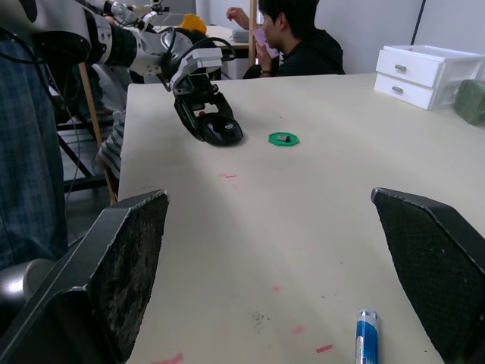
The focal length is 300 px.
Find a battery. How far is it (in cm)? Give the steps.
Pixel: (364, 333)
Edges: (356, 336), (379, 336)
Size in pixels = 379 - 356 = 23 px
True size ≈ 1.5 cm
Depth = focal length * true size / size in pixels = 300 * 1.5 / 23 = 19.6 cm
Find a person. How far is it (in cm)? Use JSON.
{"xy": [295, 42], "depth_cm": 113.1}
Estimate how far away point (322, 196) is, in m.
0.339
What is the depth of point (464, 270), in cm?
6.1
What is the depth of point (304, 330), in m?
0.199
